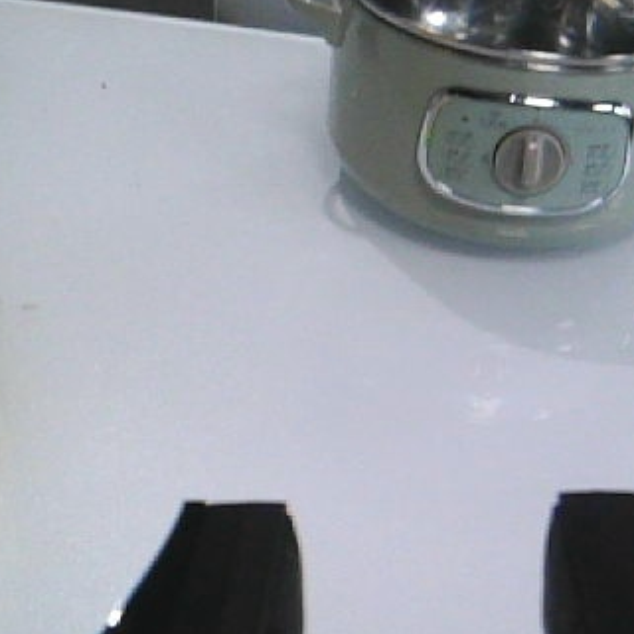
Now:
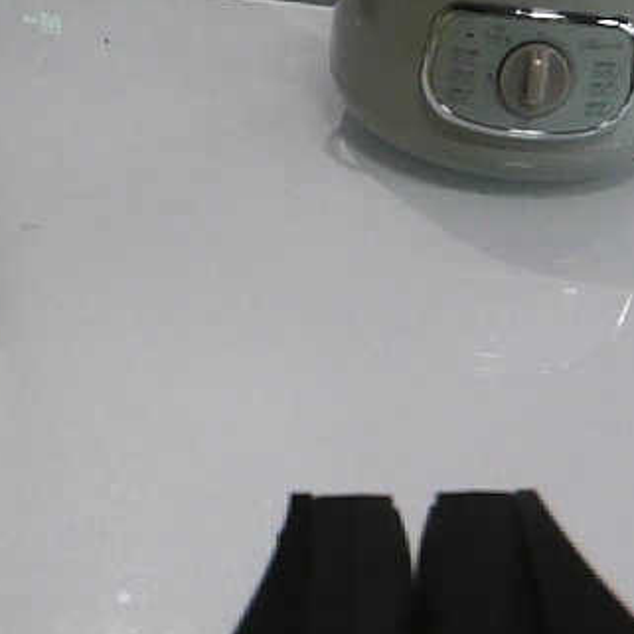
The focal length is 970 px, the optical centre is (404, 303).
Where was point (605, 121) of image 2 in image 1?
[599, 198]
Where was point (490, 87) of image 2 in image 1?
[485, 168]
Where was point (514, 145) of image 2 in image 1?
[509, 219]
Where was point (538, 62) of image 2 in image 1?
[532, 146]
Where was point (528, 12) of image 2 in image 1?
[522, 99]
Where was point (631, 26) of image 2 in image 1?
[625, 109]
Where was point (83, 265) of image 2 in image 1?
[84, 351]
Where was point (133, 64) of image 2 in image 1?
[131, 112]
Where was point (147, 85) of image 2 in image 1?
[145, 137]
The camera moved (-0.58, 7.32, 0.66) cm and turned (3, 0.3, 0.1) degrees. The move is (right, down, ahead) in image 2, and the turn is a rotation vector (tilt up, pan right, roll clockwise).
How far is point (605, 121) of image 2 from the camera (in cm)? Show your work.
Same point in image 1: (599, 198)
Lens distortion: small
Without the rotation = (599, 198) rotated by (-3, -0.3, -0.1) degrees = (593, 249)
Shift in y = 249 - 121 = 128 px
Pixels from centre = 249 - 303 = -54 px
Depth = (focal length * move down - pixels from centre * move ahead) / shift = (970 * 7.32 - (-54) * 0.66) / 128 = (7100.4 - (-35.64)) / 128 = 7136.04 / 128 = 55.8 cm
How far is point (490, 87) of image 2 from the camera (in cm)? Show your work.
Same point in image 1: (485, 168)
Lens distortion: small
Without the rotation = (485, 168) rotated by (-3, -0.3, -0.1) degrees = (479, 219)
Shift in y = 219 - 87 = 132 px
Pixels from centre = 219 - 303 = -84 px
Depth = (focal length * move down - pixels from centre * move ahead) / shift = (970 * 7.32 - (-84) * 0.66) / 132 = (7100.4 - (-55.44)) / 132 = 7155.84 / 132 = 54.2 cm
